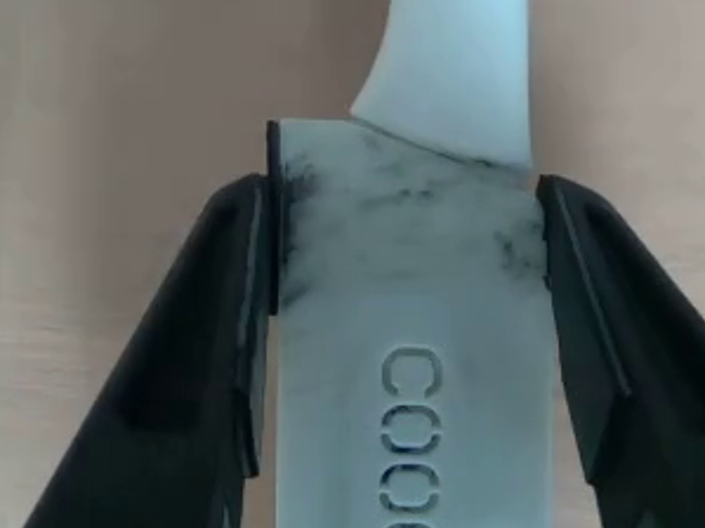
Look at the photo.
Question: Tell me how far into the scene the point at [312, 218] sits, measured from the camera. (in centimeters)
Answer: 12.3 cm

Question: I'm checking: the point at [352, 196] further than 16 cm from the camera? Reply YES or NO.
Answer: NO

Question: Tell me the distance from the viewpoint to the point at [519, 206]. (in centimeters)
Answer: 12.3 cm

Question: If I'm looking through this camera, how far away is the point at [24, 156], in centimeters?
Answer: 17.4 cm

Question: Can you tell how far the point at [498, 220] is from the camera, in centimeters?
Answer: 12.2 cm

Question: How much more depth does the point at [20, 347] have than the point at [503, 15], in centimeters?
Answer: 4.3 cm

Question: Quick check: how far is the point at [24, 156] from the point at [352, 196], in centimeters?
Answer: 9.2 cm

